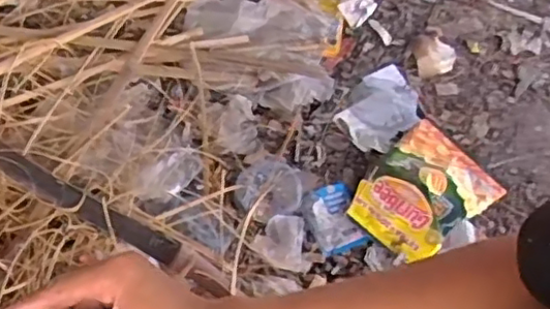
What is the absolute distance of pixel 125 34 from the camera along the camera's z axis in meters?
1.008

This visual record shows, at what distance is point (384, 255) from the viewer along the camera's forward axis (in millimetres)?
879

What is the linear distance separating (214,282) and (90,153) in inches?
9.52

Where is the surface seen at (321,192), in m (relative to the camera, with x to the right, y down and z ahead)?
(0.060, 0.052, 0.911)

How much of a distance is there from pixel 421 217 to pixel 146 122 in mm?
395

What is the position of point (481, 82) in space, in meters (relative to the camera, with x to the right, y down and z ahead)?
(0.296, -0.106, 1.015)

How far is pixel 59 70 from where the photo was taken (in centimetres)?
94.4

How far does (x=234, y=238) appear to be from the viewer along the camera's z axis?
2.839ft

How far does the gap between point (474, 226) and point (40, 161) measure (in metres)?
0.581

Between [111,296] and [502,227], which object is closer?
[111,296]

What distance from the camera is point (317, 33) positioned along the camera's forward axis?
103.0cm

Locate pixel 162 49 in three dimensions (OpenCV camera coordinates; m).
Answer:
(-0.171, -0.160, 0.975)

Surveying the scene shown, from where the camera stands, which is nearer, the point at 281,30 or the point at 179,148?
the point at 179,148

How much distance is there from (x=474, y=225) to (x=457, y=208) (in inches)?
1.34

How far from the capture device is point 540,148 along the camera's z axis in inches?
37.91

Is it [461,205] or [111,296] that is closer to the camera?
[111,296]

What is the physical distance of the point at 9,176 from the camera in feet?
2.680

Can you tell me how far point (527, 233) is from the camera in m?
0.412

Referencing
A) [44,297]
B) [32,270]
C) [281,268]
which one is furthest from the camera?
[281,268]

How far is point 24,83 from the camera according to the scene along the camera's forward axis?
36.24 inches

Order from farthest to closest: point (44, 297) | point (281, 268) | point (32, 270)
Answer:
point (281, 268)
point (32, 270)
point (44, 297)

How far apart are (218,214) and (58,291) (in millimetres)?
444

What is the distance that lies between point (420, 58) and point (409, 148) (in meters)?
0.163
